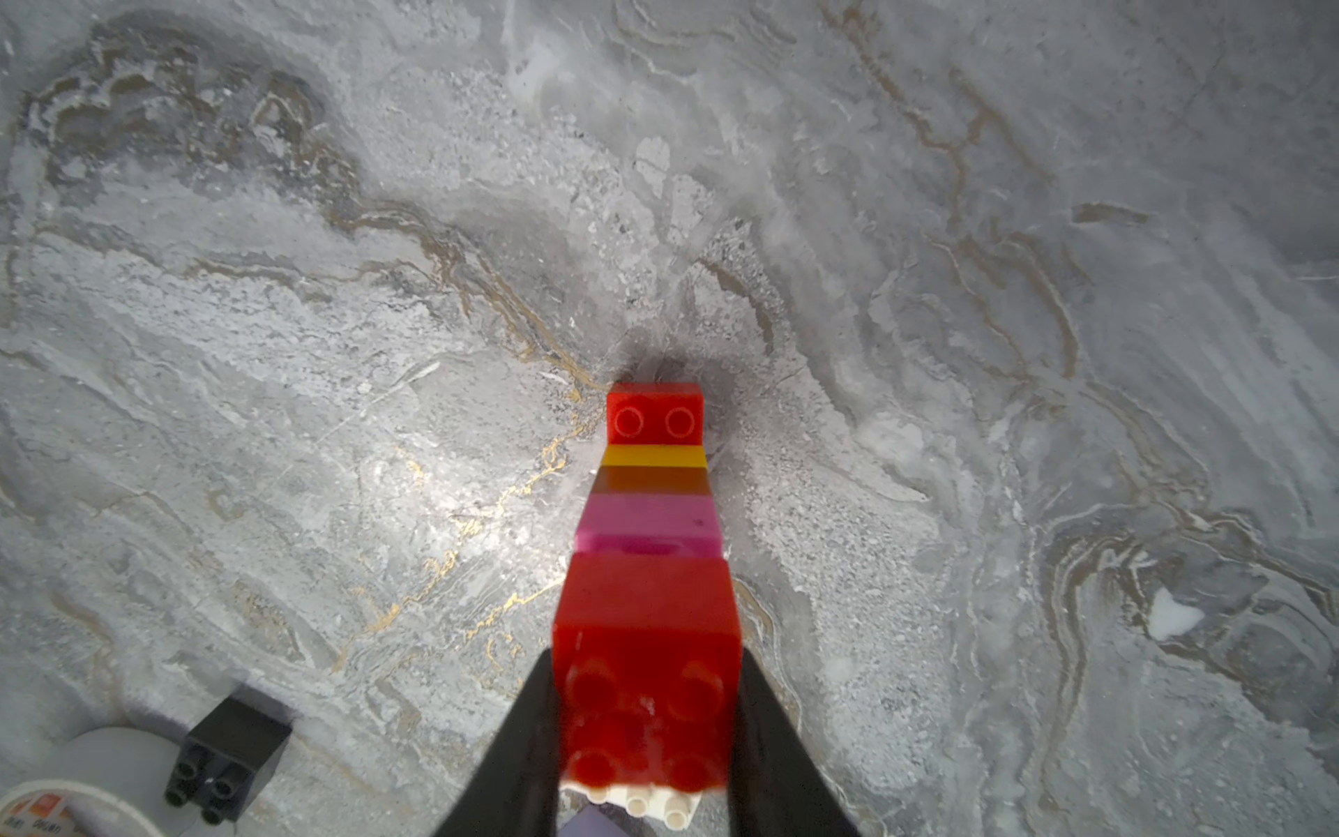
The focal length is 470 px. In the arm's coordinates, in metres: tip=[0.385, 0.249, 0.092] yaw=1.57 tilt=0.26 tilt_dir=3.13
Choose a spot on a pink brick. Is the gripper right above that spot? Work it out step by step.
Pink brick: pixel (644, 524)
Going straight down, the gripper lands at: (652, 677)
Gap right in the image ≈ -0.002 m
Gap up in the image ≈ 0.025 m
Image right, in the arm's axes = (cos(yaw), sin(yaw)) = (cos(1.57), sin(1.57)) = (0.001, 1.000)
Image up, in the arm's axes = (-sin(yaw), cos(yaw)) = (-1.000, 0.001)
Move = gap right · image right + gap up · image up = -0.002 · (0.001, 1.000) + 0.025 · (-1.000, 0.001) = (-0.025, -0.002) m
Goal = tip + move = (0.385, 0.249) + (-0.025, -0.002) = (0.360, 0.247) m
Distance to move = √((-0.025)² + (-0.002)²) = 0.025 m
Lined up (within 0.02 m)? 0.025 ≥ 0.02, so no
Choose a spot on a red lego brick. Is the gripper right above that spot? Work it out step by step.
Red lego brick: pixel (653, 413)
Going straight down, the gripper lands at: (652, 677)
Gap right in the image ≈ 0.000 m
Gap up in the image ≈ 0.039 m
Image right, in the arm's axes = (cos(yaw), sin(yaw)) = (cos(1.57), sin(1.57)) = (0.001, 1.000)
Image up, in the arm's axes = (-sin(yaw), cos(yaw)) = (-1.000, 0.001)
Move = gap right · image right + gap up · image up = 0.000 · (0.001, 1.000) + 0.039 · (-1.000, 0.001) = (-0.039, 0.000) m
Goal = tip + move = (0.385, 0.249) + (-0.039, 0.000) = (0.346, 0.249) m
Distance to move = √((-0.039)² + 0.000²) = 0.039 m
Lined up (within 0.02 m)? 0.039 ≥ 0.02, so no
